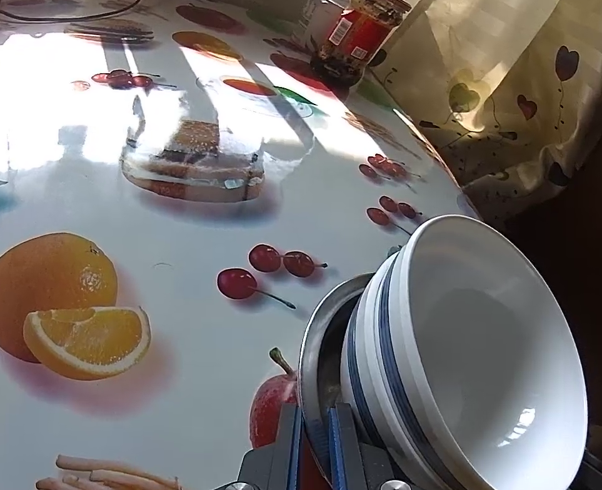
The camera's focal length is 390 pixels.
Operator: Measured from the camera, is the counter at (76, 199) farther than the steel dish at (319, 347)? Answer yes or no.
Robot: yes
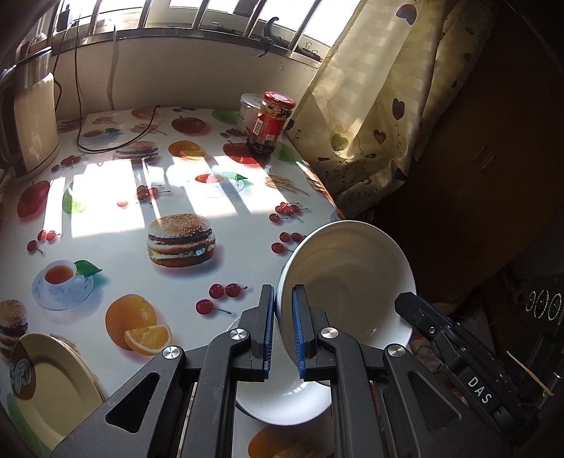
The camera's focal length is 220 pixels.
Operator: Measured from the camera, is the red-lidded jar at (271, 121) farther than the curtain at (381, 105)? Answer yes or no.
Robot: no
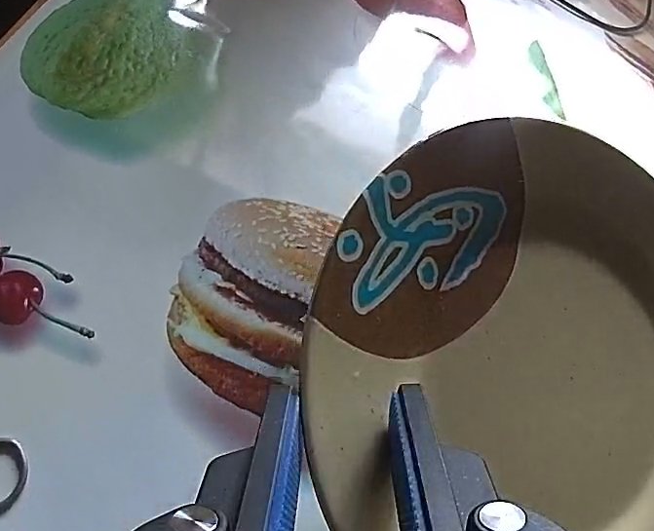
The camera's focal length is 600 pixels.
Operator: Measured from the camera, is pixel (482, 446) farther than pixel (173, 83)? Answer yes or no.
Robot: no
